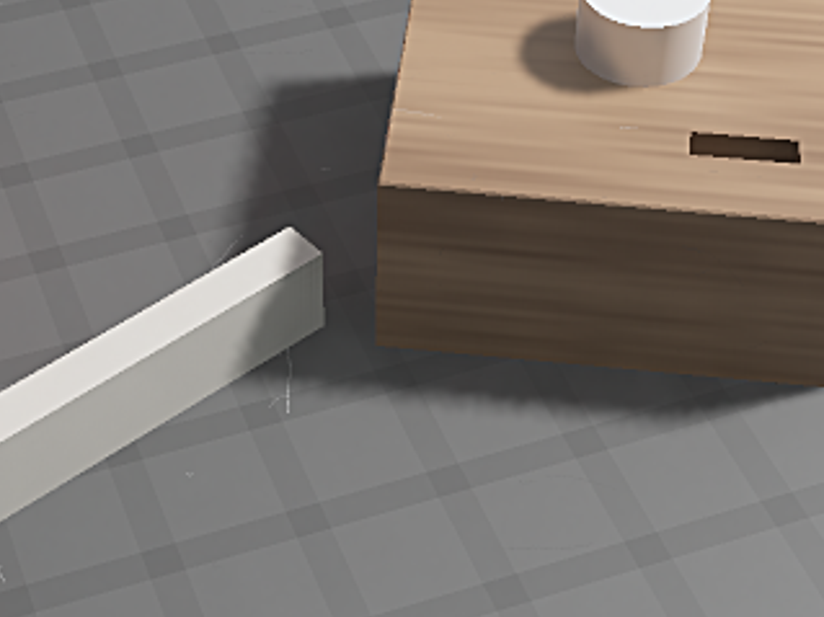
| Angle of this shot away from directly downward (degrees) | 45° |
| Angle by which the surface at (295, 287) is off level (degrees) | 89° |
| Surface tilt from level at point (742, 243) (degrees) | 90° |
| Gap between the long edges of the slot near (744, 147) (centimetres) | 0.8 cm |
